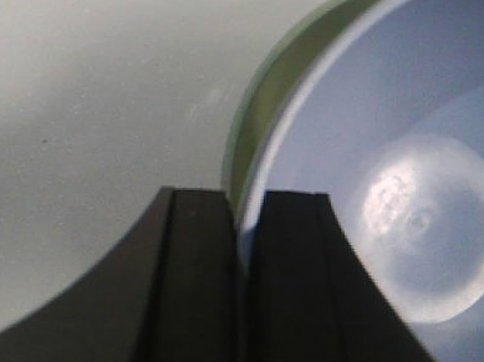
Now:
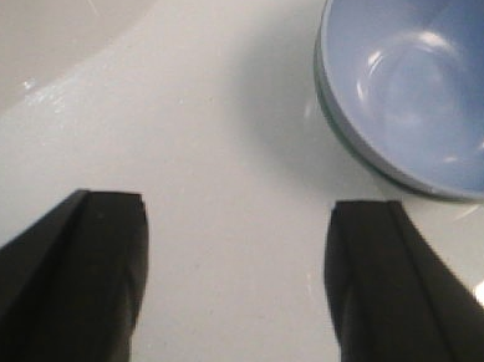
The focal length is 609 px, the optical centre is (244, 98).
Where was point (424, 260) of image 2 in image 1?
on the gripper
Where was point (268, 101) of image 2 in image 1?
[138, 145]
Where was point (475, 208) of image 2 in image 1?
hidden
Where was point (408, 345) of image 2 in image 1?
on the gripper
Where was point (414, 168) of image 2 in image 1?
hidden
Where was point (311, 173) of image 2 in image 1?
hidden
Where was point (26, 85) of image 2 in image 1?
out of view
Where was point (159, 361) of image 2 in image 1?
out of view
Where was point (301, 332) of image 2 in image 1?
out of view
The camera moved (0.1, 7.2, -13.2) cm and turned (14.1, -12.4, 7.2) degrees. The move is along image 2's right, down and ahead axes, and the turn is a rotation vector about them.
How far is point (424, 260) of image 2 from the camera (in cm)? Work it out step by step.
Match in image 1: it moves with the camera, so can't triangulate
Depth by eye ~ 9.4 cm
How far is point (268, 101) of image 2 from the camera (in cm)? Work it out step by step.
Match in image 1: (138, 145)
Lens distortion: small
Corrected for the turn = (138, 145) rotated by (-14.1, 12.4, -7.2) degrees = (286, 306)
Shift in y = 306 - 101 = 205 px
Pixels from centre = 306 - 98 = 208 px
Depth = (focal length * move down - pixels from centre * move ahead) / shift = (609 * 7.2 - 208 * (-13.2)) / 205 = (4384.8 - (-2745.6)) / 205 = 7130.4 / 205 = 34.8 cm
